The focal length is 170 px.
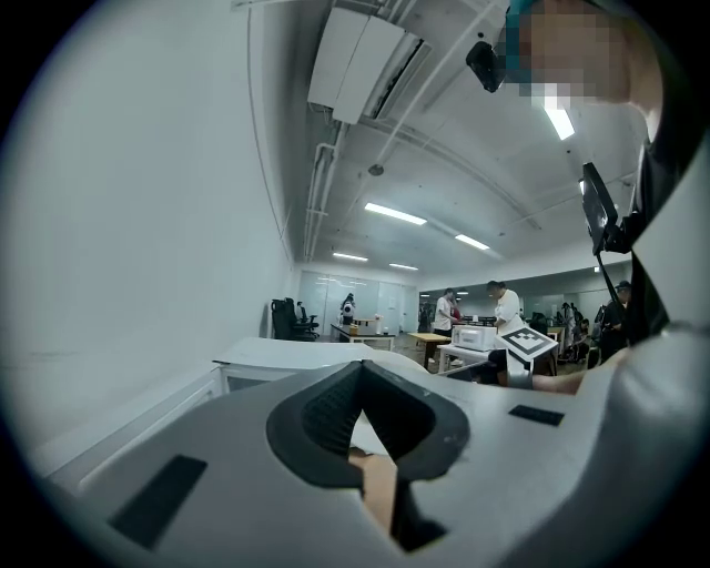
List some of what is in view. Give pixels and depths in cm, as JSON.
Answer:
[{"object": "microwave", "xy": [474, 337], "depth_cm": 150.2}]

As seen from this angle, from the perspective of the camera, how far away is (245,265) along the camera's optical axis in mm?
1163

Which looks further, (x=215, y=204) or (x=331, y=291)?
(x=331, y=291)

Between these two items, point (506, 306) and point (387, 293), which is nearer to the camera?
point (506, 306)

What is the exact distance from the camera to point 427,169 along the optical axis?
2.477 metres

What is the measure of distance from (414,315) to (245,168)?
568.9 cm

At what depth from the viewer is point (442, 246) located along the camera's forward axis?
5291 mm

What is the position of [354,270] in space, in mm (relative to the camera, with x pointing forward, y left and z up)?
(5601, 116, 396)

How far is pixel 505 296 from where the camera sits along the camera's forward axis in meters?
1.788

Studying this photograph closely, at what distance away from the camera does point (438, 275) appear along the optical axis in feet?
17.988

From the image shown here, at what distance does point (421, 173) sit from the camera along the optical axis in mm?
2606

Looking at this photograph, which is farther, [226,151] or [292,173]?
[292,173]

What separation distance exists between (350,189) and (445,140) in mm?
2110

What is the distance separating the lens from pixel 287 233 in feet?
10.171

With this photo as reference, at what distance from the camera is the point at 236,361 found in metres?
0.285

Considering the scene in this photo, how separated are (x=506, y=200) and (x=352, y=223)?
3921mm

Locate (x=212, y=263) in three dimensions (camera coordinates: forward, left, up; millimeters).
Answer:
(667, 712, 90)

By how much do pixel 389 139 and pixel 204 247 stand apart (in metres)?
1.942
